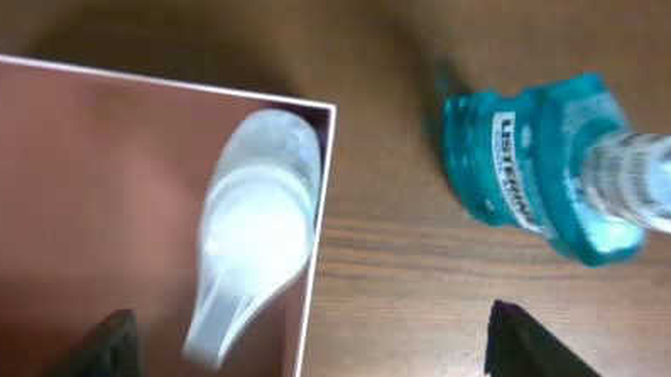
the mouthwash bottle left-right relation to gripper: right
